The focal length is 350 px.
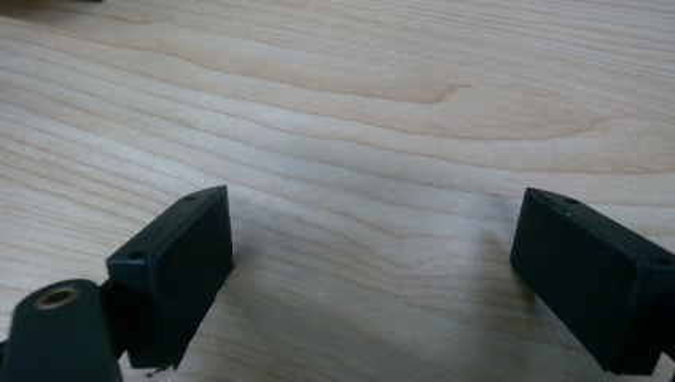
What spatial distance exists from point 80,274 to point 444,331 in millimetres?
104

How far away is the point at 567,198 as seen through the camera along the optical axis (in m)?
0.08

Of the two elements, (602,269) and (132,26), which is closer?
(602,269)

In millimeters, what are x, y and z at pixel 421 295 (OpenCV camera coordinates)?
(23, 29, 95)

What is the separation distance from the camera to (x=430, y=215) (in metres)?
0.11

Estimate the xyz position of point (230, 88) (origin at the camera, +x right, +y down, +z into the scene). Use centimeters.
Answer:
(-4.1, -4.0, 13.2)

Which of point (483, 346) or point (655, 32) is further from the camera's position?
point (655, 32)

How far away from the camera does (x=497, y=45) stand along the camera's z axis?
0.14 metres

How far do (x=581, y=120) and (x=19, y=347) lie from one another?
159mm

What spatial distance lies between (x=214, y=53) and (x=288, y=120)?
4.8 cm

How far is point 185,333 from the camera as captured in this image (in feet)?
0.23

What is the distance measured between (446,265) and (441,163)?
3.5 centimetres

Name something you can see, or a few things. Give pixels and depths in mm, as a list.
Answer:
- table (398, 120): 124 mm

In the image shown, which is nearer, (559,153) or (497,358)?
(497,358)

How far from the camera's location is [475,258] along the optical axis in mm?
100

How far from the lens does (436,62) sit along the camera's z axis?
0.14 m

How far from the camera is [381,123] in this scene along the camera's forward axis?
0.12 metres

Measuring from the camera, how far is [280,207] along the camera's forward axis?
0.11 meters
